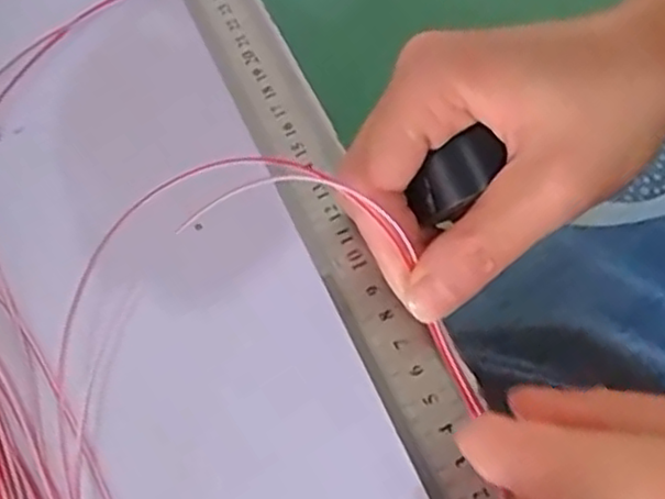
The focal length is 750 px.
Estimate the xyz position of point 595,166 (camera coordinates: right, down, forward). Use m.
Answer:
(0.073, -0.023, 0.209)

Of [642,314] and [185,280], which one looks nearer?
[185,280]

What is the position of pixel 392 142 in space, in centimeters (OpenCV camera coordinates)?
(1.7, -3.1, 21.6)

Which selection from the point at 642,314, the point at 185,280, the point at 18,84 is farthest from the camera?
the point at 642,314

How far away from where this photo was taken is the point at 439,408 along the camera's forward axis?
0.221m

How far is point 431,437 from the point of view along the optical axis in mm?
218

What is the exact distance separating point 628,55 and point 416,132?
65mm

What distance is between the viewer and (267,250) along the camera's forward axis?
241 mm

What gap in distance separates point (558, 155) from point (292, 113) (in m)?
0.108

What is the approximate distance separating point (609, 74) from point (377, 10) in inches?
74.24

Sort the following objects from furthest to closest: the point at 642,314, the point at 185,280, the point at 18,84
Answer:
the point at 642,314 > the point at 18,84 > the point at 185,280

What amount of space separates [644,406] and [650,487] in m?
0.044

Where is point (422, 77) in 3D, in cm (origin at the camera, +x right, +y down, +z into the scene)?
(2.6, -4.9, 21.2)

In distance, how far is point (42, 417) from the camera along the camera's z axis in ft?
0.754

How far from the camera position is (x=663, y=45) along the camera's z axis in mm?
216

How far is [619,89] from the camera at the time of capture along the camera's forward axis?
8.19 inches

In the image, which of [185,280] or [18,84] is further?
[18,84]

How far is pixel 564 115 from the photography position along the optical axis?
8.17 inches

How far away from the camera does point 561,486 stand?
156 mm

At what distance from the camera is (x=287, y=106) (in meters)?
0.281

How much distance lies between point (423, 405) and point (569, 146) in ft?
0.279

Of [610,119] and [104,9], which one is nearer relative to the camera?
[610,119]
